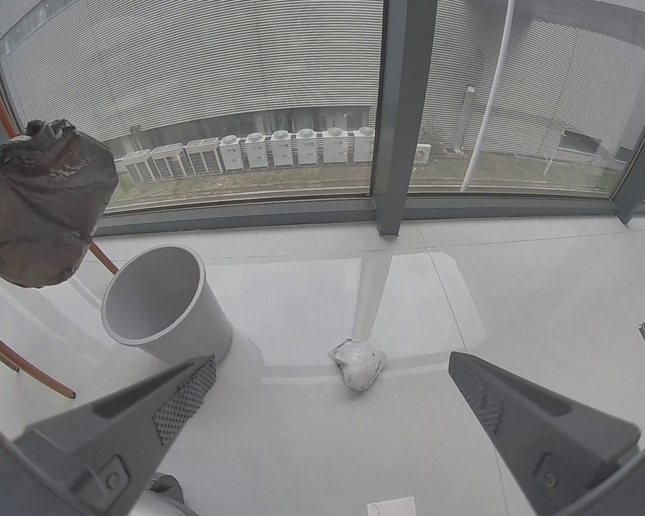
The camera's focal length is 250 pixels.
viewer distance to point (502, 186) (cm) = 85
point (351, 191) camera distance (cm) = 88
range point (395, 373) to point (502, 186) (cm) = 87
distance between point (321, 318) and point (385, 376) (cm) = 21
depth to point (284, 250) (cm) = 79
estimated depth of point (321, 318) (cm) = 63
point (198, 193) observed depth (cm) = 88
